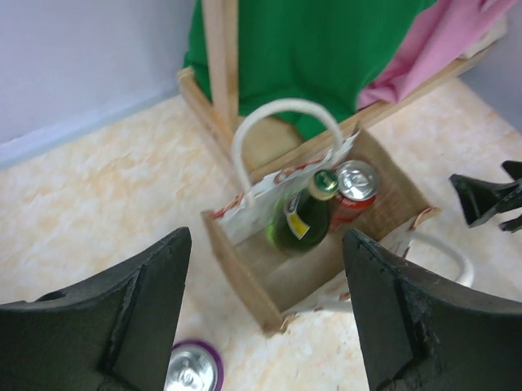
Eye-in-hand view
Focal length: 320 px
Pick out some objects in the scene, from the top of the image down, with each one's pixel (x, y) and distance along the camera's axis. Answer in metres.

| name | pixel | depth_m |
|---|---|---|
| pink cloth | [441, 32] | 0.412 |
| green cloth | [325, 53] | 0.417 |
| wooden frame | [274, 144] | 0.532 |
| red soda can | [359, 184] | 0.385 |
| black plastic part | [480, 200] | 0.401 |
| green glass bottle | [303, 221] | 0.353 |
| purple round object | [212, 353] | 0.397 |

